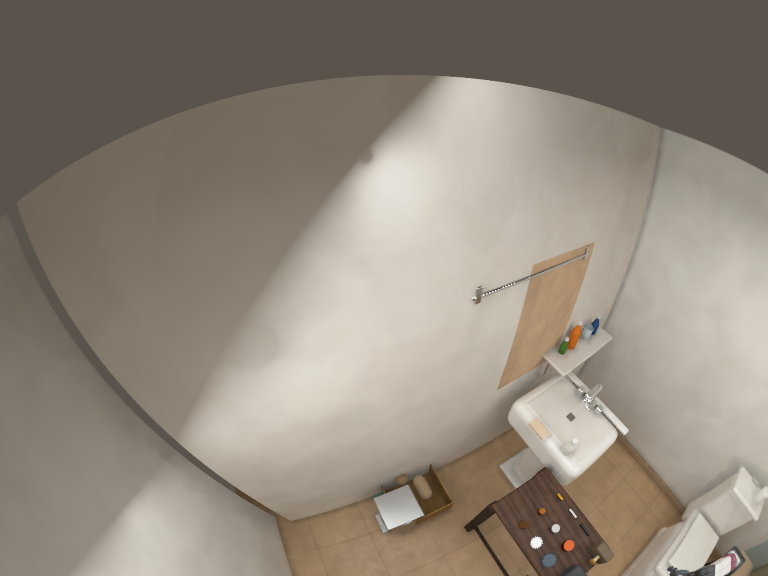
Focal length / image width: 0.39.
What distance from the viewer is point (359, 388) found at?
110.5 centimetres

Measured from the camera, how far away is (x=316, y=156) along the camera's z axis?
614 mm

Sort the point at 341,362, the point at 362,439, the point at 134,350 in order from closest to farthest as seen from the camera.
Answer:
the point at 134,350, the point at 341,362, the point at 362,439

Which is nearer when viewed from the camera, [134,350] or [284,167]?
[284,167]

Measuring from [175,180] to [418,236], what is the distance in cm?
65.4

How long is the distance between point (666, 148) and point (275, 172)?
221.0 cm

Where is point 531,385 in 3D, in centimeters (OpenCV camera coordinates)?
(108.6, 71.8, 191.5)

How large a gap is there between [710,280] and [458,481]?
7.834ft

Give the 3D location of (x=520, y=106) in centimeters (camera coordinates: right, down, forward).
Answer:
(42.1, -56.0, 72.6)

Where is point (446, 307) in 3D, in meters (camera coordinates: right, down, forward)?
(0.225, 0.070, 1.050)

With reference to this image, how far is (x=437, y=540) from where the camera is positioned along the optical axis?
1.61 meters

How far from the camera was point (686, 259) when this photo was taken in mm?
1212

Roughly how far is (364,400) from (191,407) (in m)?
0.69

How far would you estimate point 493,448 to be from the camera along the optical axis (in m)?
2.20

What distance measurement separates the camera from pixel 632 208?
1.33 m

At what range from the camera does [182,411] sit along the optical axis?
0.83m

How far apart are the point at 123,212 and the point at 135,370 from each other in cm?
50.9

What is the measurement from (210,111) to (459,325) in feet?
3.53

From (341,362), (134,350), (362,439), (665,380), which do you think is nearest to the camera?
(134,350)

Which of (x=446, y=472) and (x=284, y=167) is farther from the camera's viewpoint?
(x=446, y=472)

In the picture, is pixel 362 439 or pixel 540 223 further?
pixel 362 439

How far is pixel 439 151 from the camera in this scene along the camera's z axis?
2.367ft

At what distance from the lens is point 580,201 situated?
1069 millimetres
